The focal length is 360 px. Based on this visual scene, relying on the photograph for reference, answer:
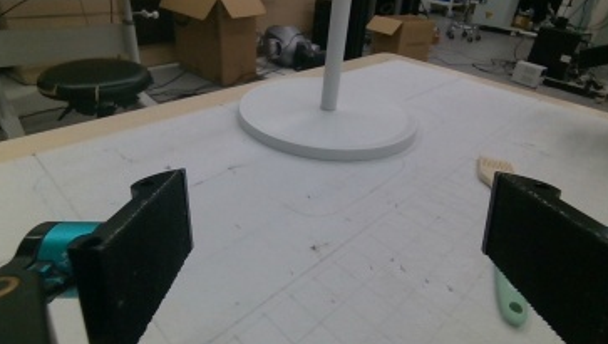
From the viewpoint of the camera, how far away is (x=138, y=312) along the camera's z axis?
7.3 cm

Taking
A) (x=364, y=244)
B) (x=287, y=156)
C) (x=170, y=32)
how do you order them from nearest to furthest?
(x=364, y=244) < (x=287, y=156) < (x=170, y=32)

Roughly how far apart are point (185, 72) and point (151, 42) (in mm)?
283

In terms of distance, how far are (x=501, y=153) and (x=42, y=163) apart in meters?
0.448

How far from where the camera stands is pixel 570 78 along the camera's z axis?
2614 millimetres

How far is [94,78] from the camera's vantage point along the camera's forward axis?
1.052 meters

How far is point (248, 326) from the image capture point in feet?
0.641

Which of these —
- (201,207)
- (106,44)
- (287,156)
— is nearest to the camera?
(201,207)

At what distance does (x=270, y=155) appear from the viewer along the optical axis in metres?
0.352

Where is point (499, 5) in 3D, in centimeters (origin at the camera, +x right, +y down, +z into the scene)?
(204.4, -173.1, 377.4)

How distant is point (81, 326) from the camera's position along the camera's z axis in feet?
0.616

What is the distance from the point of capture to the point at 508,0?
371.0 cm

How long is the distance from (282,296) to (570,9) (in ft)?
11.622

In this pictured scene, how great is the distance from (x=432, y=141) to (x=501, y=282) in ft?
0.663

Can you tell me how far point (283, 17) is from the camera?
2.707 metres

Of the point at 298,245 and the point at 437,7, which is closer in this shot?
the point at 298,245

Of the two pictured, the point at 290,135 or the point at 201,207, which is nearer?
the point at 201,207

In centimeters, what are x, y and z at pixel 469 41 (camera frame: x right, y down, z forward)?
(170.4, -134.4, 372.6)

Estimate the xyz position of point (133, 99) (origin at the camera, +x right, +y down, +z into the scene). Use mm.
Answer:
(-513, -217, 1086)

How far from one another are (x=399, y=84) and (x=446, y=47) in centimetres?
333.5

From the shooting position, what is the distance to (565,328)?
0.074m

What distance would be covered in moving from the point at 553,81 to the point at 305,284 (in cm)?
310.0
